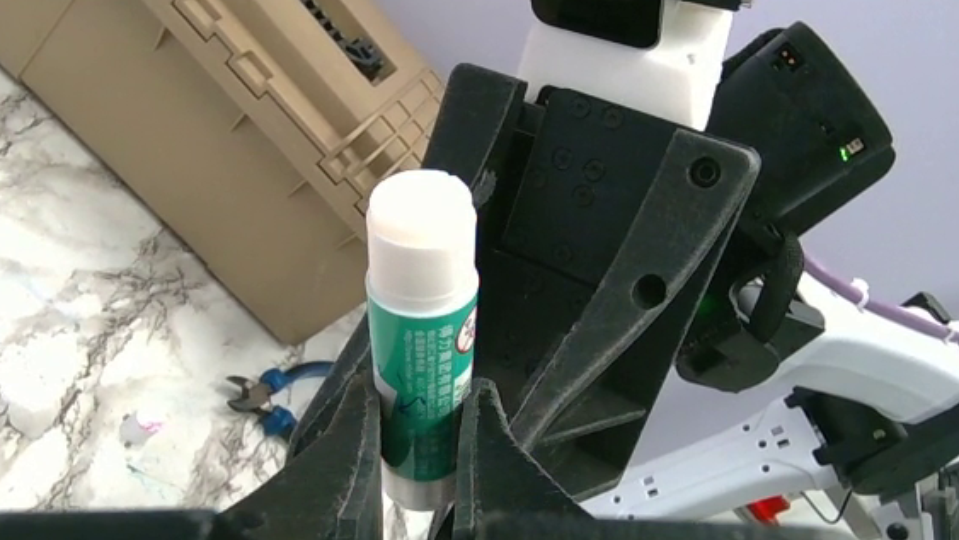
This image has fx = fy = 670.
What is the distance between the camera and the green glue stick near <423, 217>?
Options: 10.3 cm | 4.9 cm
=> 10.3 cm
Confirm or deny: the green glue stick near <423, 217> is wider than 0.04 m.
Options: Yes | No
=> No
